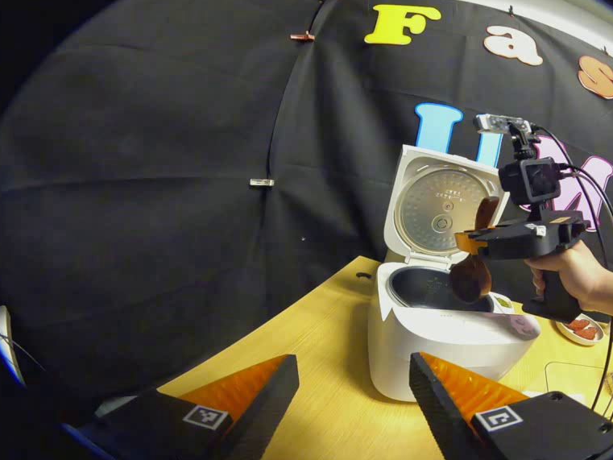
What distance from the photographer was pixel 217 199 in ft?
2.65

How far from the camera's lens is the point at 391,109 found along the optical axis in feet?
2.52

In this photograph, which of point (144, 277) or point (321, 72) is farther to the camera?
point (321, 72)

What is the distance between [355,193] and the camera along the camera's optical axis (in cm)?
89.8

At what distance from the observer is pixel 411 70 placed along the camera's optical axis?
2.267 feet

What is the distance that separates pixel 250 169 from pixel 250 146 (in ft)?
0.31

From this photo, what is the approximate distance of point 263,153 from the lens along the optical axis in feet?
2.97

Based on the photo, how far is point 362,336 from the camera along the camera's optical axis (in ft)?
1.57

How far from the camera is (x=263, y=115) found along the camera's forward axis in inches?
32.96

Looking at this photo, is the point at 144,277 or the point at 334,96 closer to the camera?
the point at 144,277

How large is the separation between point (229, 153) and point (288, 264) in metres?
0.54

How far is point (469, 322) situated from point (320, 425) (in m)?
0.26

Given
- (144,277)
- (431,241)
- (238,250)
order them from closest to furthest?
(431,241) < (144,277) < (238,250)

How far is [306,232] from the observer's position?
101.2cm

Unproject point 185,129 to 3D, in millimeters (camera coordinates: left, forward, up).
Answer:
(355, 627, 322)

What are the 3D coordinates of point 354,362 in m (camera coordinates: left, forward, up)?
(-0.077, 0.398, -0.269)

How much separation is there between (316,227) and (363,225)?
184 millimetres
